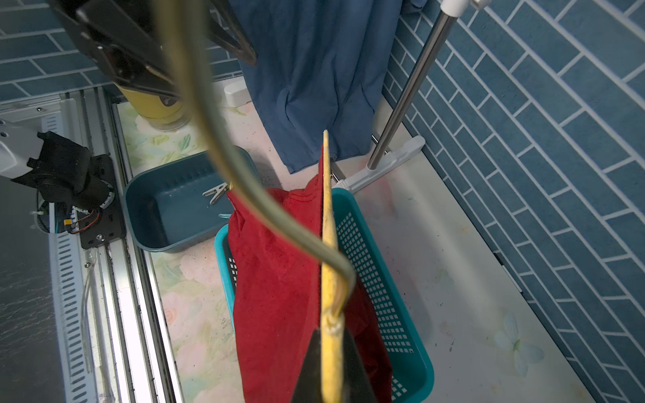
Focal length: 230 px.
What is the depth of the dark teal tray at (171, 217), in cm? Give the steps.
True span ≈ 17.1 cm
Edge pixels: (163, 165), (190, 246)
Apparent span = √((190 - 163)² + (246 - 165)²) = 85 px
Distance = focal length · true span / apparent span = 230 · 17.1 / 85 = 46.3 cm
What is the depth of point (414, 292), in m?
0.51
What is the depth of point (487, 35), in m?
0.43
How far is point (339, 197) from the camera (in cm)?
44.9
